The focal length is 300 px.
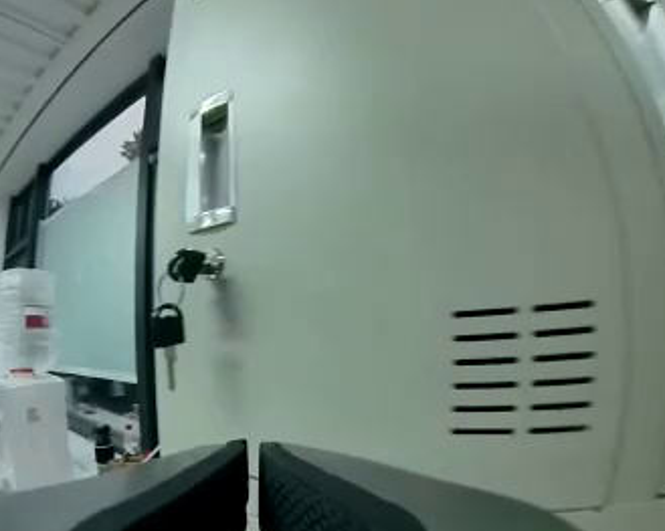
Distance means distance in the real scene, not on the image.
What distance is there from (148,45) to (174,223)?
1920 millimetres

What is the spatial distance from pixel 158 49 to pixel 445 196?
6.723 feet

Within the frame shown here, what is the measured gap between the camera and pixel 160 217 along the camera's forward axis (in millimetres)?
217

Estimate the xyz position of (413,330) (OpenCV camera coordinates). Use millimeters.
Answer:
(32, 25, 120)

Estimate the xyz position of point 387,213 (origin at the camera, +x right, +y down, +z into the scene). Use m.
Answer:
(0.023, -0.022, 0.131)

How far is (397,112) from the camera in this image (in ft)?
0.437

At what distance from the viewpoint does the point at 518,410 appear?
0.099m

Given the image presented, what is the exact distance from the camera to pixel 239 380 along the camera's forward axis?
0.542 ft

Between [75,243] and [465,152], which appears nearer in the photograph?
[465,152]

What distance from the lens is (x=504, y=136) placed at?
0.116 meters

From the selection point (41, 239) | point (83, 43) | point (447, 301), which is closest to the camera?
point (447, 301)

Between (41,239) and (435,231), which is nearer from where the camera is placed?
(435,231)

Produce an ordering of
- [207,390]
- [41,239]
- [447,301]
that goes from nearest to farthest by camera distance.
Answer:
1. [447,301]
2. [207,390]
3. [41,239]

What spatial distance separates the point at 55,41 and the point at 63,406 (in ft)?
7.499

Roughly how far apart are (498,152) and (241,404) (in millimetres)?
178

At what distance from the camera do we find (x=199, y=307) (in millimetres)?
187

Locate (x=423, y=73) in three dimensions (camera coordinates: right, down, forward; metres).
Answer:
(0.045, -0.087, 0.132)

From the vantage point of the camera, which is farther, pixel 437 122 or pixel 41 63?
pixel 41 63

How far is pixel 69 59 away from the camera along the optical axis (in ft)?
4.272

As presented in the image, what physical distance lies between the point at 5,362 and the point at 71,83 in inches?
71.98

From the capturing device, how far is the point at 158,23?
4.082 feet

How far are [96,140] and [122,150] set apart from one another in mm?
492

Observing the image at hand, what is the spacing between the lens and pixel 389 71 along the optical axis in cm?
13.8
